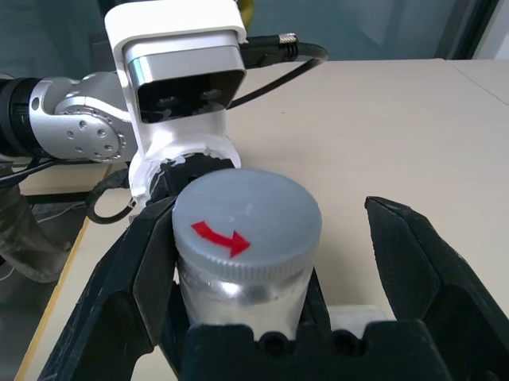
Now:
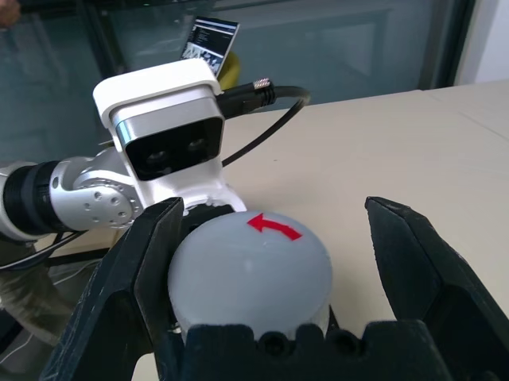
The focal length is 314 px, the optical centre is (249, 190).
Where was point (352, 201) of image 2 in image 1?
[356, 165]
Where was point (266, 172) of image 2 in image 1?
[267, 126]
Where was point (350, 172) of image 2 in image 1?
[356, 136]
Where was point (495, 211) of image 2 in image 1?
[504, 192]
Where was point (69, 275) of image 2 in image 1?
[54, 214]
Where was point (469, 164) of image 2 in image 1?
[482, 141]
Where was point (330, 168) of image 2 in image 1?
[336, 129]
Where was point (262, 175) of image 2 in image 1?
[262, 129]
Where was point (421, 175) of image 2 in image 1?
[430, 146]
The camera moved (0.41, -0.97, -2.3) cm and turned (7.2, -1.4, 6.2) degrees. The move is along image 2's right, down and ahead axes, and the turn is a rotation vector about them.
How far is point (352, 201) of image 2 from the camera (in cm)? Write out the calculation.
Match in image 1: (356, 165)
Lens distortion: small
Corrected for the turn = (356, 165) rotated by (-7.2, 1.4, -6.2) degrees = (363, 193)
Disparity in x = 363 - 352 = 11 px
Pixels from centre = 363 - 249 = 114 px
Depth = (focal length × move right - pixels from centre × move ahead) / disparity = (314 × 0.41 - 114 × (-2.3)) / 11 = (128.74 - (-262.2)) / 11 = 390.94 / 11 = 35.5 cm
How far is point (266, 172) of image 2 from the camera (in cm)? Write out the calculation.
Match in image 1: (267, 126)
Lens distortion: small
Corrected for the turn = (267, 126) rotated by (-7.2, 1.4, -6.2) degrees = (270, 164)
Disparity in y = 164 - 172 = -8 px, too small to triangulate
Estimated depth ≈ 43.5 cm
